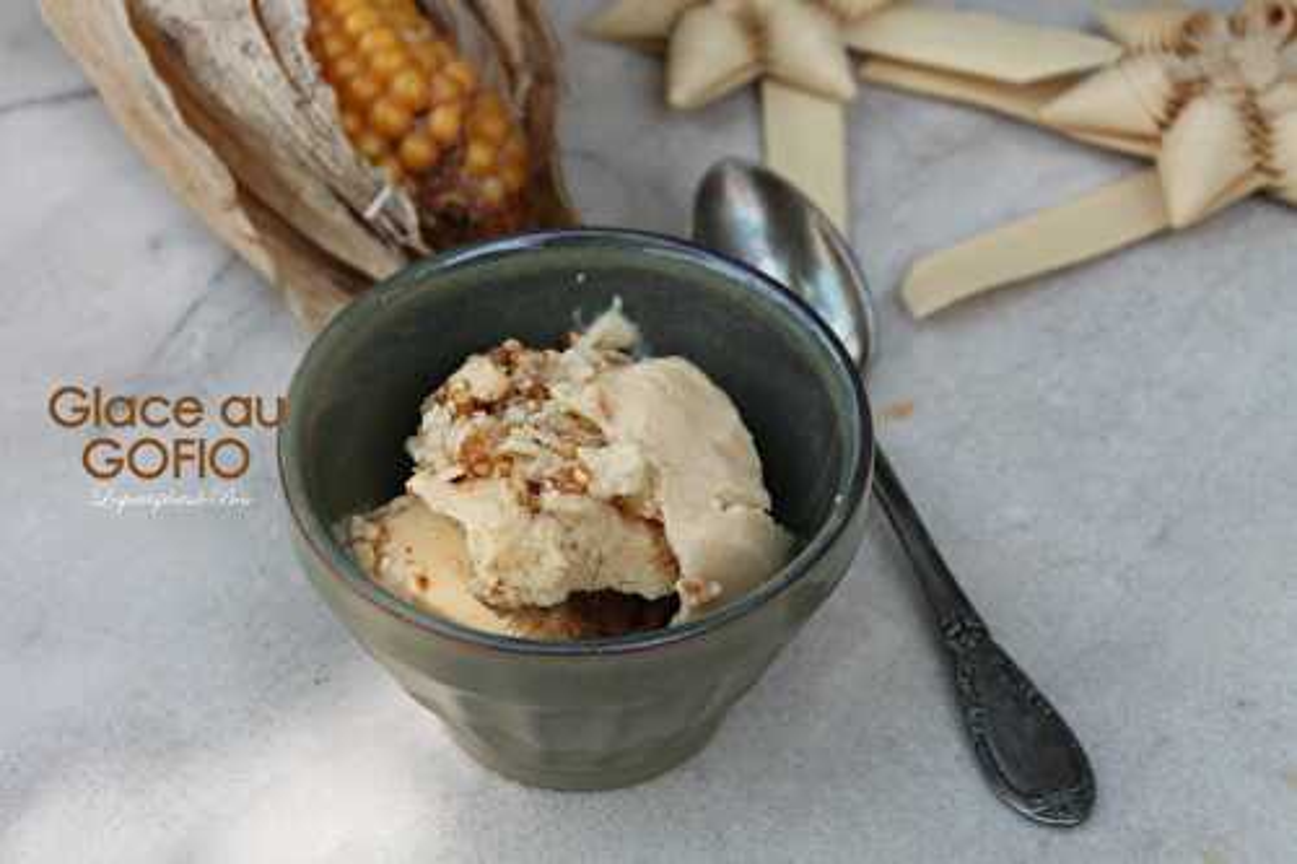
**Do you know how wide the bowl rim seen at [613, 644] is?**
Approximately 92 mm.

**Identify the one closer to the camera: the metal spoon seen at [974, 655] or the bowl rim seen at [613, 644].**
That would be the bowl rim.

**Looking at the picture, what's the actual width of the ice cream scoop seen at [597, 476]?**
Probably around 62 mm.

